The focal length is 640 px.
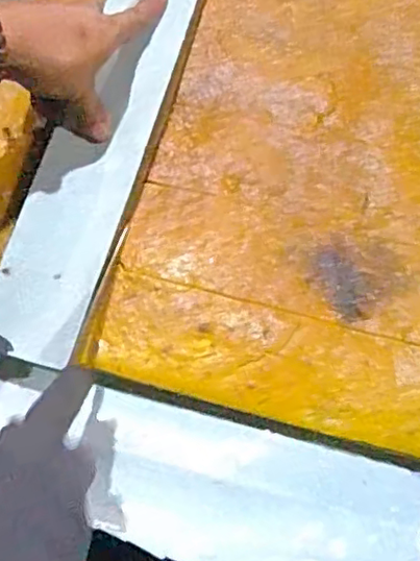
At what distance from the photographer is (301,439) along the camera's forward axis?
471 millimetres

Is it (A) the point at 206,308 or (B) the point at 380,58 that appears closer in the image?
(A) the point at 206,308

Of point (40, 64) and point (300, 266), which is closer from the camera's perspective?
point (40, 64)

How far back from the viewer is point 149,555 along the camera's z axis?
0.442m

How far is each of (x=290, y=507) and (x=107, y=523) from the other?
124 millimetres

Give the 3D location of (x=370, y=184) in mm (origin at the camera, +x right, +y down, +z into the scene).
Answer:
(123, -74, 483)

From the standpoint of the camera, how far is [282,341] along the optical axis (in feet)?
1.487

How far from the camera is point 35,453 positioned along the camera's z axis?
47.1 centimetres

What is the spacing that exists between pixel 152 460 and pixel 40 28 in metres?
0.298

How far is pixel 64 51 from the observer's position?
391 millimetres

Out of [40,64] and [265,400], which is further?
[265,400]

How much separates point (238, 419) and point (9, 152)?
267 millimetres

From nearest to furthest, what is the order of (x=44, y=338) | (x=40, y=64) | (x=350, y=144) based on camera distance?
(x=40, y=64)
(x=44, y=338)
(x=350, y=144)

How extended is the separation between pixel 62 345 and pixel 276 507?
0.603 ft

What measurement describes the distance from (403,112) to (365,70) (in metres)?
0.047

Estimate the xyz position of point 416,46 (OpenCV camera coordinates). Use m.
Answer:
(0.168, -0.191, 0.505)

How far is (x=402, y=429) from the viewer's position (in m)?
0.434

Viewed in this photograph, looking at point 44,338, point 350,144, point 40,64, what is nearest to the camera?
point 40,64

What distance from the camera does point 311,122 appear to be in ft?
1.623

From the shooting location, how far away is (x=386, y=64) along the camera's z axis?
1.655ft

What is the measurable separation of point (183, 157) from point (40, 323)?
6.46 inches

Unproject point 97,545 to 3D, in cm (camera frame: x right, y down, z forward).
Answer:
(-7.4, 17.5, 44.4)

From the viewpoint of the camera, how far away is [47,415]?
0.480m
